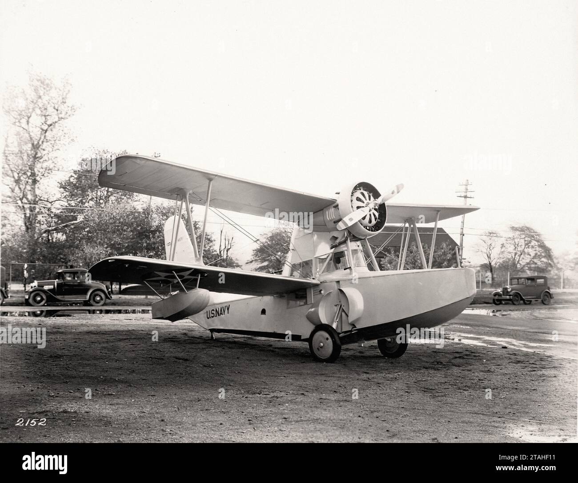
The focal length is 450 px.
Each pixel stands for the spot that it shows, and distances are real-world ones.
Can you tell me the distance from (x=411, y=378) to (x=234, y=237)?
18.4 m

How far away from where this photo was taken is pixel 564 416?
5.02m

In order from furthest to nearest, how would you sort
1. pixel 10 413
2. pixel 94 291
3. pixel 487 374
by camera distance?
1. pixel 94 291
2. pixel 487 374
3. pixel 10 413

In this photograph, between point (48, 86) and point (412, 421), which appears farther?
point (48, 86)

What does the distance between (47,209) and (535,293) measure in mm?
26763

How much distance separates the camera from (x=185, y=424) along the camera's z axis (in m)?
4.25

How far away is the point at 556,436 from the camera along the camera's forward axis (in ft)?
14.6

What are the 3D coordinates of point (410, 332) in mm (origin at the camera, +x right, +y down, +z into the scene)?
(2101, 1584, 7883)

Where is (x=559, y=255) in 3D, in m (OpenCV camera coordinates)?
(11.85, 0.63, 19.88)

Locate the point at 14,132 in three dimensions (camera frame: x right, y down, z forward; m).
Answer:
(-6.16, -2.45, 10.20)

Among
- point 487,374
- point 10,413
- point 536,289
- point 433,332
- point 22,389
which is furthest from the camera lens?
point 536,289

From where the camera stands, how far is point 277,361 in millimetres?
8078

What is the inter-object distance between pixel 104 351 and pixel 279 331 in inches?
132

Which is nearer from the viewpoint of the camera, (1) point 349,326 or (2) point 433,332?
(1) point 349,326

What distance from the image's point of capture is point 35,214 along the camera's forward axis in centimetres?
1489

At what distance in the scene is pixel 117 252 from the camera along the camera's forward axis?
18.5 meters

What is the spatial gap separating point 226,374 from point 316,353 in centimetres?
171

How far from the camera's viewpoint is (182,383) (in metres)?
6.01

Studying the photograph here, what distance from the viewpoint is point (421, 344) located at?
10727 mm

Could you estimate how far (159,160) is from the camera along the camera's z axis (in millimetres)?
6809

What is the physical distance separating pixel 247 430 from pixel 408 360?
196 inches

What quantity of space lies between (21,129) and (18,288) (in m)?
9.46

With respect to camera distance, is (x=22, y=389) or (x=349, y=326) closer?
(x=22, y=389)
